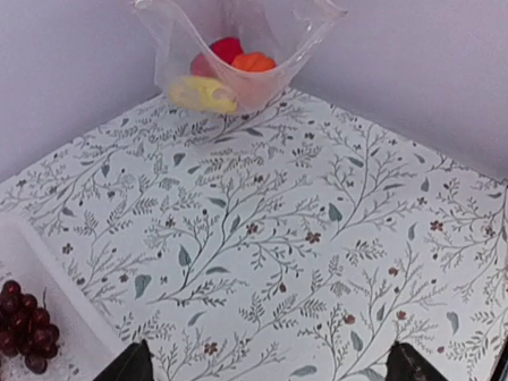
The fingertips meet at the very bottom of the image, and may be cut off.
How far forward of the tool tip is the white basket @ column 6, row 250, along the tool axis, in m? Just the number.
0.213
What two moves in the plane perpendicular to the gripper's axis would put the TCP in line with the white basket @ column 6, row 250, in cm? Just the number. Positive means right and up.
[-28.7, -14.3]
